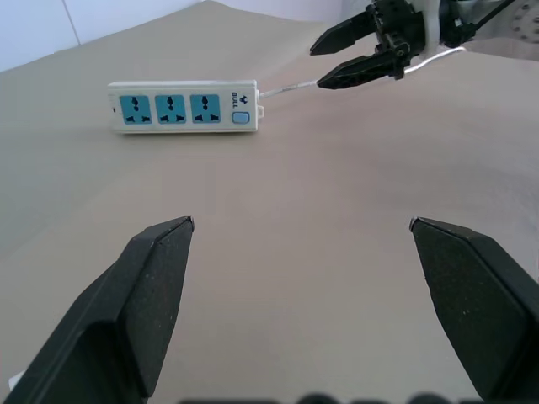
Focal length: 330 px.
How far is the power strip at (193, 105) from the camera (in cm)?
37.0
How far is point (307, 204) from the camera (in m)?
0.32
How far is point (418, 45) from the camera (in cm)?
31.8
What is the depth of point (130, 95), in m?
0.36
